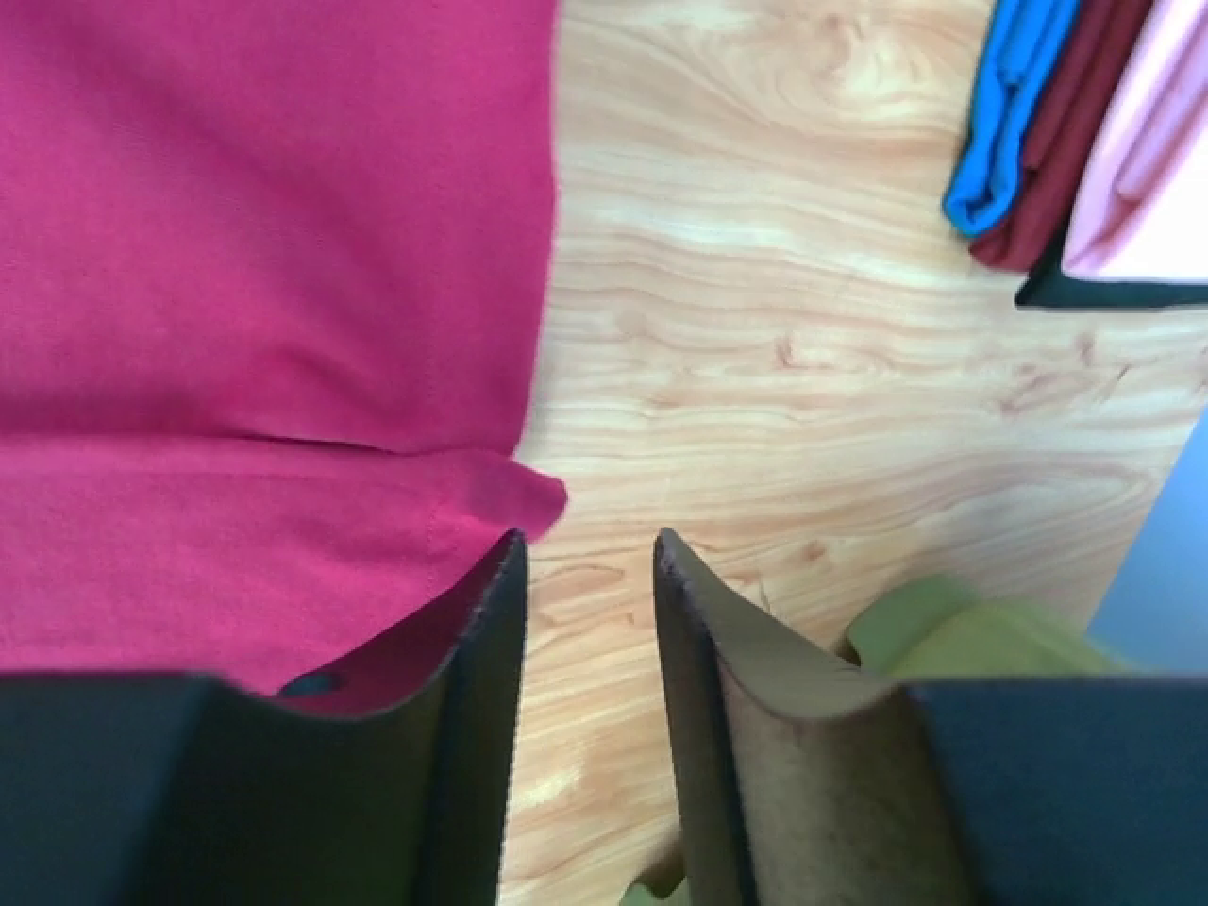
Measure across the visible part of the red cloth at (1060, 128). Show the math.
Actual span ≈ 1.5 cm
Edges: (1035, 117), (1092, 143)
Apparent span = √((1092 − 1035)² + (143 − 117)²) = 63 px
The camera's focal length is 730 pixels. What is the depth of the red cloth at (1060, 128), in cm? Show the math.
Distance from the camera = focal length × actual span ÷ apparent span = 730 × 1.5 ÷ 63 = 17.4 cm
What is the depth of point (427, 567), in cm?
16.8
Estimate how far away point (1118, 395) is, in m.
0.314
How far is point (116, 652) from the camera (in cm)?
14.5
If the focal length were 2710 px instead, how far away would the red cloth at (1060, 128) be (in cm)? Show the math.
Distance from the camera = focal length × actual span ÷ apparent span = 2710 × 1.5 ÷ 63 = 64.5 cm
